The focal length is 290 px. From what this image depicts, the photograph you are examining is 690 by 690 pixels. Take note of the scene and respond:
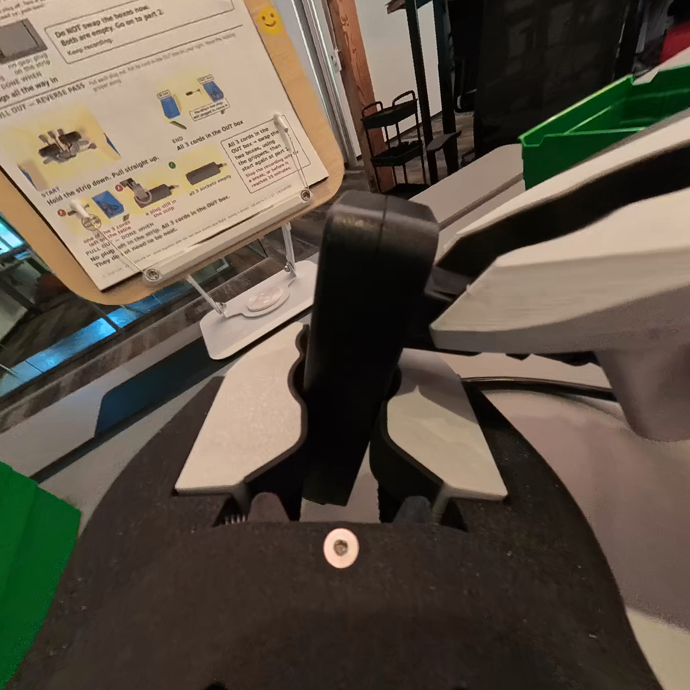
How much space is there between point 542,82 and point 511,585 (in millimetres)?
1710

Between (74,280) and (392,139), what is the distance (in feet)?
16.827

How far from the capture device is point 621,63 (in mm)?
2335

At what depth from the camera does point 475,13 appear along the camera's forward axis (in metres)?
2.002

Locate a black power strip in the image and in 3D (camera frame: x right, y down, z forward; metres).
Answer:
(358, 317), at (0.003, -0.007, 0.069)

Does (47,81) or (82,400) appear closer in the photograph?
(47,81)

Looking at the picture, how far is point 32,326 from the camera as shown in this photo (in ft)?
12.138

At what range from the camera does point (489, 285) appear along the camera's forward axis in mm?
62

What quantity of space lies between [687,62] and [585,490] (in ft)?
4.074

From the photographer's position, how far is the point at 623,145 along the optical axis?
0.083 meters

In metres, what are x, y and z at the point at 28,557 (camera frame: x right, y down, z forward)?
(-0.235, 0.158, 0.215)

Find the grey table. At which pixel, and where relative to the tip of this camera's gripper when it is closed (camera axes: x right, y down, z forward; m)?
[600,496], offset (0.151, 0.097, 0.026)

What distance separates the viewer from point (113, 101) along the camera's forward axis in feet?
0.919

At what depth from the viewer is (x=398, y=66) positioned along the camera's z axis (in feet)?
13.652

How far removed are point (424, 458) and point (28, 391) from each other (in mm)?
3502

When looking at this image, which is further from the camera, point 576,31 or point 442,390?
point 576,31

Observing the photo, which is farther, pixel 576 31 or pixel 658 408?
pixel 576 31

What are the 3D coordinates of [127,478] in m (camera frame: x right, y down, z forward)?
(-0.048, 0.029, 0.063)

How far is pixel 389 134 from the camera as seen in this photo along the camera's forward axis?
14.155ft
